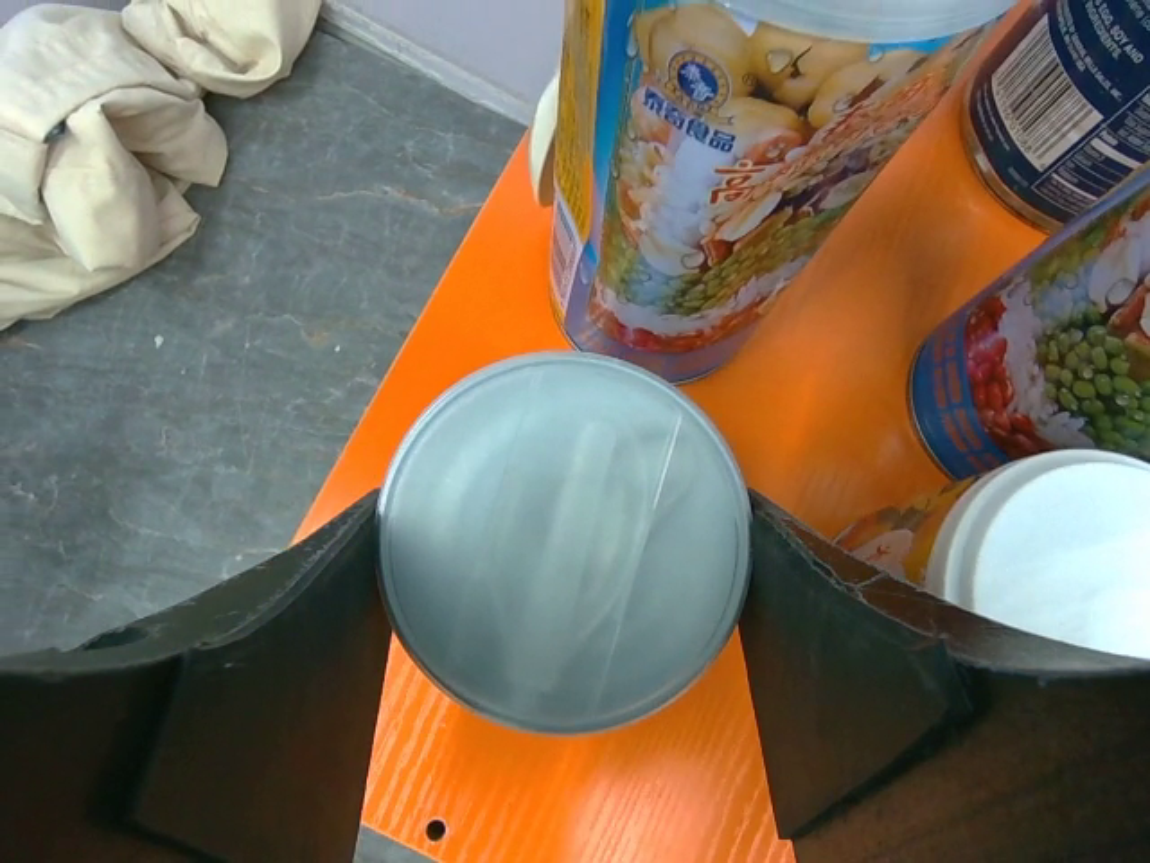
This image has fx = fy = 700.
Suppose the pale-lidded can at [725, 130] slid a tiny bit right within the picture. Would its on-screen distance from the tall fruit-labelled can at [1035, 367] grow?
no
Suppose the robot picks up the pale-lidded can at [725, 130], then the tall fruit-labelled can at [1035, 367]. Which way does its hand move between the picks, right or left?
right
